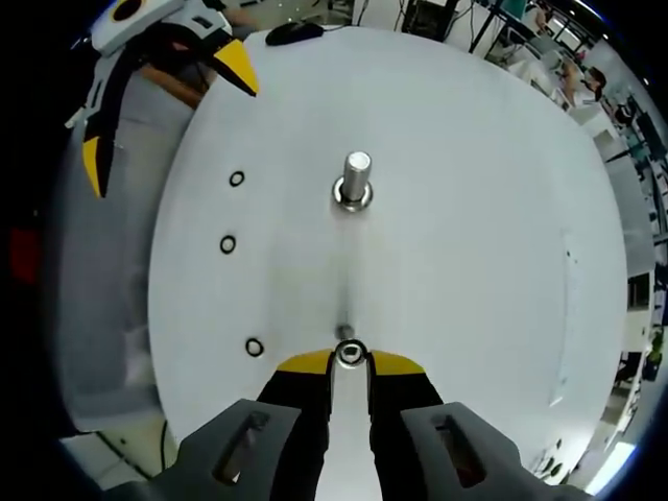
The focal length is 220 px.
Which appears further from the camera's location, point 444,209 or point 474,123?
point 474,123

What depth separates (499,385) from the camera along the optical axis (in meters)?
0.177

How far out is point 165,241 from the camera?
7.47 inches

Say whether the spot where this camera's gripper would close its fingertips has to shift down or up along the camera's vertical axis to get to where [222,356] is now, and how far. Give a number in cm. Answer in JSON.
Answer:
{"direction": "down", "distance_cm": 3.5}

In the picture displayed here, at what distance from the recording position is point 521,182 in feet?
0.727

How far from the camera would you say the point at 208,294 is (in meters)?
0.183

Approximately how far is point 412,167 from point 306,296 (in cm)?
16.8

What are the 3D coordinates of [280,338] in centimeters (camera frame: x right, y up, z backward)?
(-5.4, -7.3, -18.0)

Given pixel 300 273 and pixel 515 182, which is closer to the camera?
pixel 300 273

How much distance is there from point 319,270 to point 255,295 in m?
0.063

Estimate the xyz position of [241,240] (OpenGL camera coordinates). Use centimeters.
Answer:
(-9.4, 1.4, -19.3)

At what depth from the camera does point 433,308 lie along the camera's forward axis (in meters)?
0.190

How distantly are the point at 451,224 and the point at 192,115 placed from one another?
37.5 cm

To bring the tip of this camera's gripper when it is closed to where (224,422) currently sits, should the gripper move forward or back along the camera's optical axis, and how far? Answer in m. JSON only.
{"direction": "back", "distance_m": 0.081}

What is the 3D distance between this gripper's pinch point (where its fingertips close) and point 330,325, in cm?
6.0

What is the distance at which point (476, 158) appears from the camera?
0.726ft

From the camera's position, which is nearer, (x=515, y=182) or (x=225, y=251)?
(x=225, y=251)

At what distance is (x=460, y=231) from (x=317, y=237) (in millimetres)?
143

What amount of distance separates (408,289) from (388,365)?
0.112 metres

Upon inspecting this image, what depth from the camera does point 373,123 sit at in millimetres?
220

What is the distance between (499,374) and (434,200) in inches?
8.36

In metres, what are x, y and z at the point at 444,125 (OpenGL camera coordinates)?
(0.131, 0.166, -0.227)

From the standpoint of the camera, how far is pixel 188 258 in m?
0.188

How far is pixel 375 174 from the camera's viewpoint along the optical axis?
0.209m

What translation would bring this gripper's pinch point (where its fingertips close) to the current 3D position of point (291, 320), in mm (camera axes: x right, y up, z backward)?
(-48, 5, -58)
